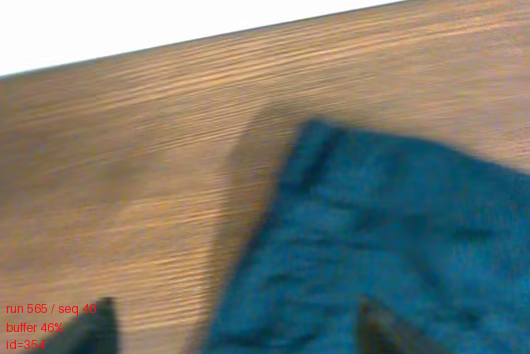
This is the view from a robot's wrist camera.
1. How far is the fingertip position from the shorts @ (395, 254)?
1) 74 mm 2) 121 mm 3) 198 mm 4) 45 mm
2) 121 mm
